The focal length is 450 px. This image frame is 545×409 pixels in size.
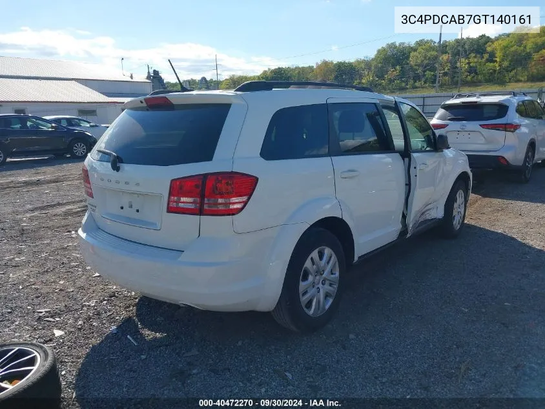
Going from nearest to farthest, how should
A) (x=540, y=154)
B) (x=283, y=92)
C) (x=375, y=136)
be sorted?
(x=283, y=92), (x=375, y=136), (x=540, y=154)

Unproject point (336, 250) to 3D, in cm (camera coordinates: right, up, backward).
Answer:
(52, -37, -363)

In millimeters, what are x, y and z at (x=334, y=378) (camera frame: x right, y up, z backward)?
(406, -1143, -2963)

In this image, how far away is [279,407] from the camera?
271 cm

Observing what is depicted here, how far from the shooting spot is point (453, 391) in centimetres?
280

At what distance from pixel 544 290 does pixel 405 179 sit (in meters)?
1.64

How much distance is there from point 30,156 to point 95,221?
1416 centimetres

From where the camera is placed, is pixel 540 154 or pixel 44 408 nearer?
pixel 44 408

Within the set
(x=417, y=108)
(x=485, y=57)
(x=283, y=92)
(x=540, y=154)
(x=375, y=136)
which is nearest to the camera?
(x=283, y=92)

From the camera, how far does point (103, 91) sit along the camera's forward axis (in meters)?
53.6

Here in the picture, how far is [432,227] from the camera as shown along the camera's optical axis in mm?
5549

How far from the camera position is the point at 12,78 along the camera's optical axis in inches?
1749

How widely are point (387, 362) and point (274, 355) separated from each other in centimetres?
80

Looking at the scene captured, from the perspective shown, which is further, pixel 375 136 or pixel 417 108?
pixel 417 108

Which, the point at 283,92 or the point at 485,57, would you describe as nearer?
the point at 283,92

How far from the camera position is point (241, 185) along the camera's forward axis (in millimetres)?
2854

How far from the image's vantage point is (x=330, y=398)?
2769 millimetres

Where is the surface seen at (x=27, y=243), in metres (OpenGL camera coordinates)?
(-3.14, -0.50, -5.77)

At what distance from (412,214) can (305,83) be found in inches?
71.5

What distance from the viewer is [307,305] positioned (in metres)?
3.45

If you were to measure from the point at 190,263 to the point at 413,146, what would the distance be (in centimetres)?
299

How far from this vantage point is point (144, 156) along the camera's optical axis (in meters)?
3.16

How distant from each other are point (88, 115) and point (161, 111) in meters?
40.1
